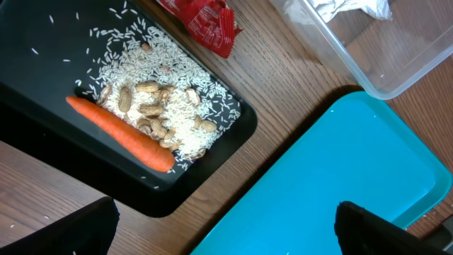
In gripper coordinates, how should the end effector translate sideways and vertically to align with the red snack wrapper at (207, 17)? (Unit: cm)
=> Left by 1.8cm, then up by 7.1cm
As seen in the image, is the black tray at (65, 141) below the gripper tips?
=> No
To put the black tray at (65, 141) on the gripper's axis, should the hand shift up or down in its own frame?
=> Down
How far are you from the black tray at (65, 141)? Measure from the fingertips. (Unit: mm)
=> 254mm
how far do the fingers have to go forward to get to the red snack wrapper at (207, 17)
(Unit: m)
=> 0.164m
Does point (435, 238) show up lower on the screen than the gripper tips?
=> Yes
